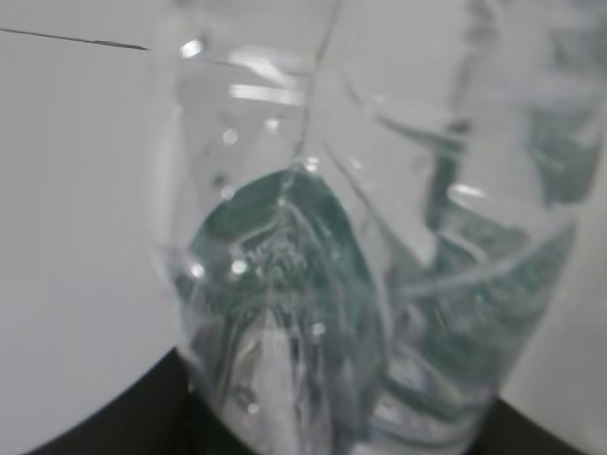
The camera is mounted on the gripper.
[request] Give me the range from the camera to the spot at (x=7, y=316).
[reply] 30.0cm
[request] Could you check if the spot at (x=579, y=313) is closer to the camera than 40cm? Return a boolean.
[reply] true
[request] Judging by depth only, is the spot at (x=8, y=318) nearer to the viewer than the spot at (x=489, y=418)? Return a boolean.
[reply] false
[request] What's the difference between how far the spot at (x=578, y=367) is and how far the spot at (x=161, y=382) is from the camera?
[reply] 10.9cm
